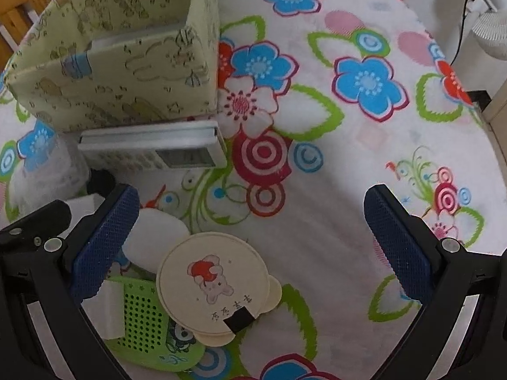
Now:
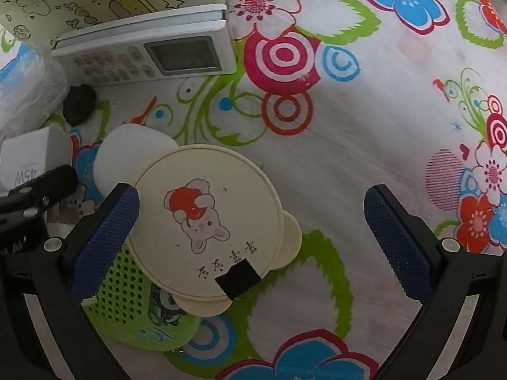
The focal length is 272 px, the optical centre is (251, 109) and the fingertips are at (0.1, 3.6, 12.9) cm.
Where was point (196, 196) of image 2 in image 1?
[210, 266]
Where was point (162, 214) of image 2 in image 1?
[186, 279]
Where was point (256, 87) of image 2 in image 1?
[242, 180]
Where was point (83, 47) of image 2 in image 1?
[107, 147]
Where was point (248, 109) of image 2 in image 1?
[236, 197]
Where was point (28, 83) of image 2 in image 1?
[53, 164]
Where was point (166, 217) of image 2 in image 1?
[189, 281]
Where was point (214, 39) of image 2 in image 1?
[209, 149]
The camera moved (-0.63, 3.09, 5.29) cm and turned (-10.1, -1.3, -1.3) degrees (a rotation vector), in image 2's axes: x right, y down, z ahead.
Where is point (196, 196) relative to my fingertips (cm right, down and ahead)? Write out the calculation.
In image 1: (210, 266)
Lens distortion: too large to triangulate
Depth: about 11.4 cm
Right of the camera: about -2.4 cm
Down from the camera: about 3.8 cm
From the fingertips = (right, down, depth) - fingertips = (-2.4, 3.8, 11.4) - (0.1, 3.6, 12.9) = (-2.5, 0.2, -1.5) cm
Would the fingertips close on that exact spot? maybe
